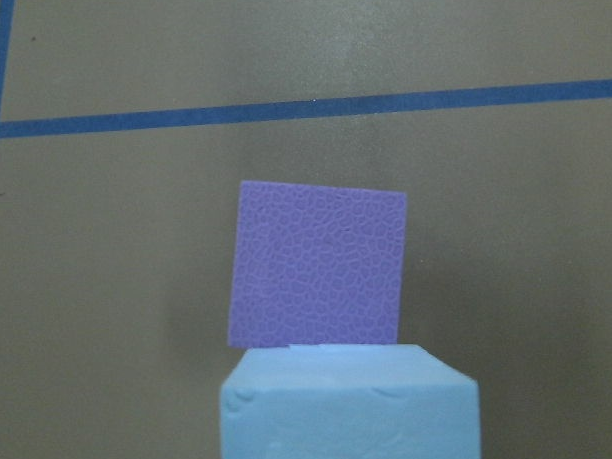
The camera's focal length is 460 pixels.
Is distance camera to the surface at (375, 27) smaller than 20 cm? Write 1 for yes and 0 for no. 0
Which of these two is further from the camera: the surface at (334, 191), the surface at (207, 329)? surface at (207, 329)
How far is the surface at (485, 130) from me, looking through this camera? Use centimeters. 23.5
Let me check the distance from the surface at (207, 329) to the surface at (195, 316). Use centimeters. 0.9
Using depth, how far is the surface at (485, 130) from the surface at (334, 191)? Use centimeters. 10.9
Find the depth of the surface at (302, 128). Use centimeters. 24.3
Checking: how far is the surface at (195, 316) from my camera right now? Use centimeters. 22.9
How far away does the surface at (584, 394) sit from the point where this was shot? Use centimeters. 20.7
